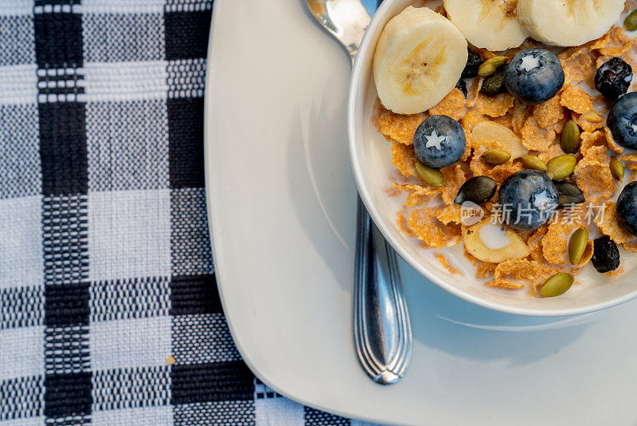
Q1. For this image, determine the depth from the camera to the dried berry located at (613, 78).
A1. That's 254 mm.

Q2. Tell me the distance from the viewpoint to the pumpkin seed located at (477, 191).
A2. About 254 mm.

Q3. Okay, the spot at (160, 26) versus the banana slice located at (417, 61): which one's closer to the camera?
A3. Looks like the banana slice located at (417, 61).

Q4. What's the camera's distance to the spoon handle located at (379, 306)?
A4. That's 282 mm.

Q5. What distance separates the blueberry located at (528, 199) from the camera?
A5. The depth is 248 mm.

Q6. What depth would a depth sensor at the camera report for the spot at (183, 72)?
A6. That's 306 mm.

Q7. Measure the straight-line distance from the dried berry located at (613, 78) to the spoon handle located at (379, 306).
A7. Just about 102 mm.

